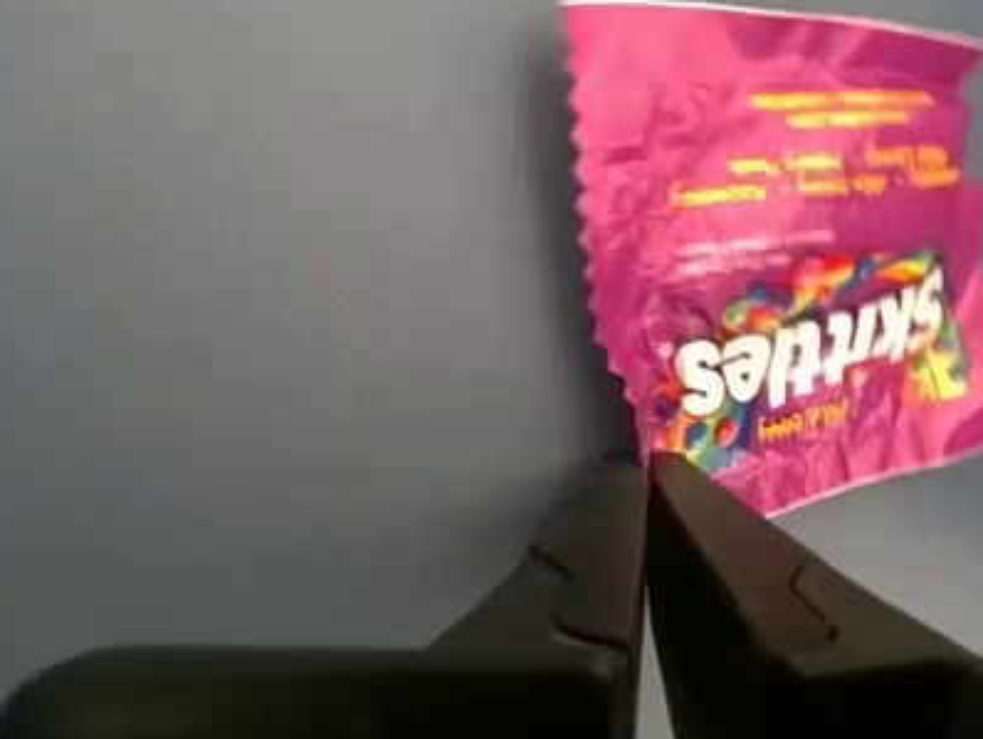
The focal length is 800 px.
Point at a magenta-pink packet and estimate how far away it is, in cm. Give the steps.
Location: (784, 206)
Opposite edges: (774, 13), (807, 501)
Size in the image = √((807 - 774)² + (501 - 13)²) = 489 px
Real size ≈ 6.6 cm
Depth = focal length × real size / size in the image = 800 × 6.6 / 489 = 10.8 cm
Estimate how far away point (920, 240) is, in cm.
11.8
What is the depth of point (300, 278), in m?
0.078
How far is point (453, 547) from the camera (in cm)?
8.8
